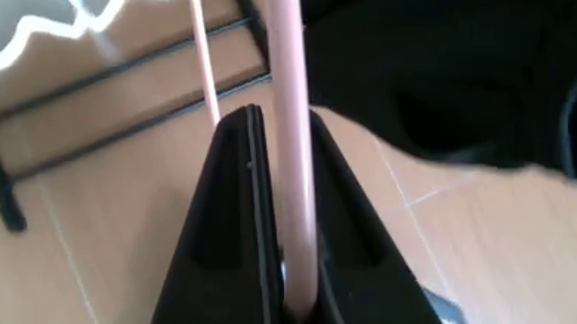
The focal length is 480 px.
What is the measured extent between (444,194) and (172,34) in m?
0.836

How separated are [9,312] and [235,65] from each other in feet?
2.728

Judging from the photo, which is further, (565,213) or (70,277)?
(565,213)

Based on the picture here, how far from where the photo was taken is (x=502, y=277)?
1315 millimetres

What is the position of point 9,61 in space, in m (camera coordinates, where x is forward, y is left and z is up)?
(1.173, 0.722, 0.261)

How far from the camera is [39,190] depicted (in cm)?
114.7

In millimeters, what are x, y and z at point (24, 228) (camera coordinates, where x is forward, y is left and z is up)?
(1116, 640, -162)

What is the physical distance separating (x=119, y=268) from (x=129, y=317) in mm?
119

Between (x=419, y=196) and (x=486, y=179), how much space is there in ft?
0.637

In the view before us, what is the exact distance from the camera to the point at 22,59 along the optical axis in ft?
3.872

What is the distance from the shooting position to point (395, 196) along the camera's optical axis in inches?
51.44

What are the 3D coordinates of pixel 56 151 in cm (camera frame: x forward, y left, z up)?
(116.5, 58.4, 2.6)

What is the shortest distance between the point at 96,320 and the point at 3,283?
241 millimetres

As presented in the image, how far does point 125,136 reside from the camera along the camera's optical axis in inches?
47.32

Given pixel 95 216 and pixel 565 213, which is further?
pixel 565 213

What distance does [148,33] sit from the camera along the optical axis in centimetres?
125.5

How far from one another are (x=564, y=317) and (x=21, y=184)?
140.7 cm

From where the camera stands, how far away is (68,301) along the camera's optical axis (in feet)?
3.700

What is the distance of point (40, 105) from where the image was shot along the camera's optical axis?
3.838 ft

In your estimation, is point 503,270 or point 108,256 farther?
point 503,270

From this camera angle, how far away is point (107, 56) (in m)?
1.224
